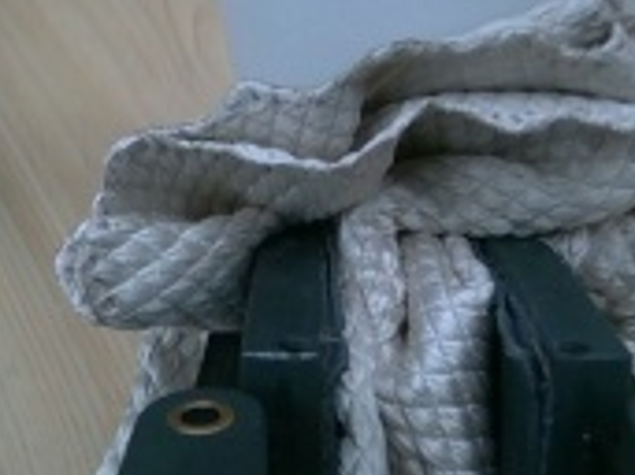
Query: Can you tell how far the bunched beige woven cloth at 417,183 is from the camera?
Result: Around 0.10 m.
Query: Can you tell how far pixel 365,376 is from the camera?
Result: Around 0.09 m.
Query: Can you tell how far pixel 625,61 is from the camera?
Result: Around 0.09 m.
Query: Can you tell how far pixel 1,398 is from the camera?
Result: Around 0.18 m.
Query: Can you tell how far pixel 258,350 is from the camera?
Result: Around 0.08 m.
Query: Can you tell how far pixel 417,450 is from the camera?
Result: Around 0.08 m.
